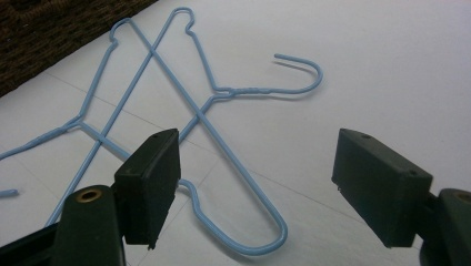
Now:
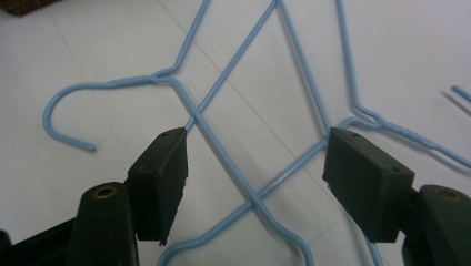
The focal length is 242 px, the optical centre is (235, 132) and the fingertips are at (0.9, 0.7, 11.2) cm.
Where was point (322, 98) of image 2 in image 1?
[191, 93]
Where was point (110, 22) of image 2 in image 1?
[26, 107]
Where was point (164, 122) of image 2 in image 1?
[76, 153]
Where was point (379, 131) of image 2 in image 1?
[234, 97]
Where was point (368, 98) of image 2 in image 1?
[222, 81]
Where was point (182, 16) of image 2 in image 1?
[83, 84]
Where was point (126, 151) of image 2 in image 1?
[46, 184]
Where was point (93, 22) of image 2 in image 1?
[11, 112]
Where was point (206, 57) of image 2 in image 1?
[104, 102]
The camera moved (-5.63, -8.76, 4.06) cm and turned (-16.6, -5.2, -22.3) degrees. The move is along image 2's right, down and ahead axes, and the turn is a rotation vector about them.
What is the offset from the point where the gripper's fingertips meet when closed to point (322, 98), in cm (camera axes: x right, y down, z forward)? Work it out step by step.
Same point in image 1: (191, 93)
Lens distortion: small
Corrected for the turn = (191, 93) rotated by (16.6, 5.2, 22.3) degrees = (244, 6)
Parallax in y = 6 - 98 = -92 px
Pixels from centre = 6 - 132 = -126 px
Depth = (focal length * move down - pixels from centre * move ahead) / parallax = (242 * (-8.76) - (-126) * 4.06) / (-92) = (-2119.92 - (-511.56)) / (-92) = -1608.36 / (-92) = 17.5 cm
Right of the camera = (x - centre x) * depth / focal length = (322 - 235) * 17.5 / 242 = 6.3 cm
Down from the camera = (y - centre y) * depth / focal length = (98 - 132) * 17.5 / 242 = -2.5 cm
From the fingertips = (right, down, depth) - fingertips = (6.3, -2.5, 17.5) - (0.9, 0.7, 11.2) = (5.4, -3.2, 6.3) cm
Between the fingers? no
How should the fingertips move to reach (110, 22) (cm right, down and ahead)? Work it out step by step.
Same point in image 1: (26, 107)
Lens distortion: small
Corrected for the turn = (26, 107) rotated by (16.6, 5.2, 22.3) degrees = (78, -42)
Parallax in y = -42 - 22 = -64 px
Pixels from centre = -42 - 132 = -174 px
Depth = (focal length * move down - pixels from centre * move ahead) / parallax = (242 * (-8.76) - (-174) * 4.06) / (-64) = (-2119.92 - (-706.44)) / (-64) = -1413.48 / (-64) = 22.1 cm
Right of the camera = (x - centre x) * depth / focal length = (110 - 235) * 22.1 / 242 = -11.4 cm
Down from the camera = (y - centre y) * depth / focal length = (22 - 132) * 22.1 / 242 = -10.0 cm
From the fingertips = (right, down, depth) - fingertips = (-11.4, -10.0, 22.1) - (0.9, 0.7, 11.2) = (-12.3, -10.7, 10.9) cm
Between the fingers? no
